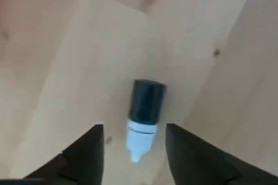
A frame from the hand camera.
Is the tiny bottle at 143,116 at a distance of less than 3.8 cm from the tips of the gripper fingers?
Yes
